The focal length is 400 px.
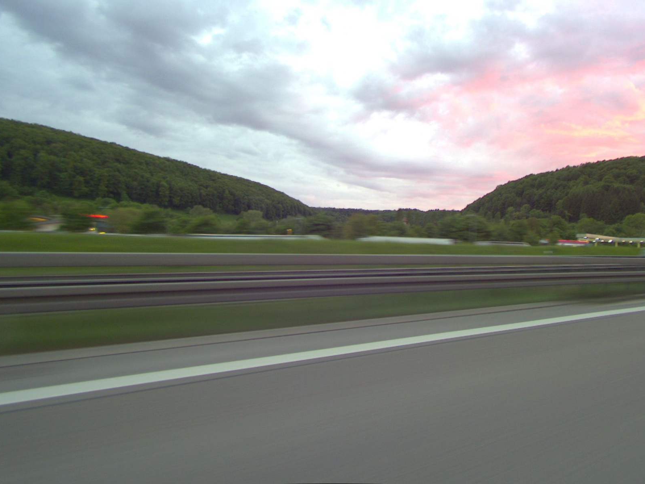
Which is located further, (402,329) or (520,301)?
(520,301)

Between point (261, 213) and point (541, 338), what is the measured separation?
110ft

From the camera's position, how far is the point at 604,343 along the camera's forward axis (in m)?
6.30

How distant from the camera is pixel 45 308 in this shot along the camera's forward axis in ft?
16.8

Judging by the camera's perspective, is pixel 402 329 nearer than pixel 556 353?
No

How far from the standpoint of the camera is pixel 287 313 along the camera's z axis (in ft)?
24.0

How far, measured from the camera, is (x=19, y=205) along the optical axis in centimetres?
6226

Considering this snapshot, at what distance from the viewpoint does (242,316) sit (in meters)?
6.90

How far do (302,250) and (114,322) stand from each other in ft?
83.7

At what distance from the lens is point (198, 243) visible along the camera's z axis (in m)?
28.2

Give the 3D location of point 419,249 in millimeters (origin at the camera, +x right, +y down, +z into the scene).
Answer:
(9281, 712, 37568)

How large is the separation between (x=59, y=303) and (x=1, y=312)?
0.57m

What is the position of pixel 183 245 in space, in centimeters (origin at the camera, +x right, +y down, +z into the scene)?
(-941, 26, 2729)

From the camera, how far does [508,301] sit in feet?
31.6

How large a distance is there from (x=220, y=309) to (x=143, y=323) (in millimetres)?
1669

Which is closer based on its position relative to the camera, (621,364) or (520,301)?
(621,364)

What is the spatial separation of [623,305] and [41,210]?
239 feet

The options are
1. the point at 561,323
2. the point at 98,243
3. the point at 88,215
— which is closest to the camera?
the point at 561,323

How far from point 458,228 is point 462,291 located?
240 ft

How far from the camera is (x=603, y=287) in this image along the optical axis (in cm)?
1352

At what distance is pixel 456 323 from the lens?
765cm

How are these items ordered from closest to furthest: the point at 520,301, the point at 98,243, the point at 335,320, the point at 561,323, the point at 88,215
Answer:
the point at 335,320 → the point at 561,323 → the point at 520,301 → the point at 98,243 → the point at 88,215

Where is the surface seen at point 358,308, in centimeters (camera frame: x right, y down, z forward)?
(70, 121, 753)
